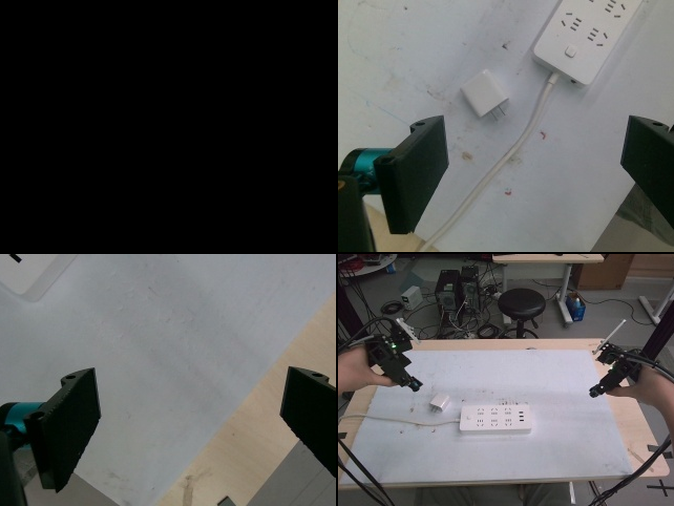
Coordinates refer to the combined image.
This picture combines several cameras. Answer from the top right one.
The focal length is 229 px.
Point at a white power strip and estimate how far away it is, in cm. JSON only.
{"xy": [586, 36], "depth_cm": 29.0}
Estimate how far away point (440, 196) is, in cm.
33.4
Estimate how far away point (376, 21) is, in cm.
33.2
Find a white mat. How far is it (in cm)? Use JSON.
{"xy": [396, 52], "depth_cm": 33.2}
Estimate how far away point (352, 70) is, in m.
0.336
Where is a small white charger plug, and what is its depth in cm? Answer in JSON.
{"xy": [485, 95], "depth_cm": 30.2}
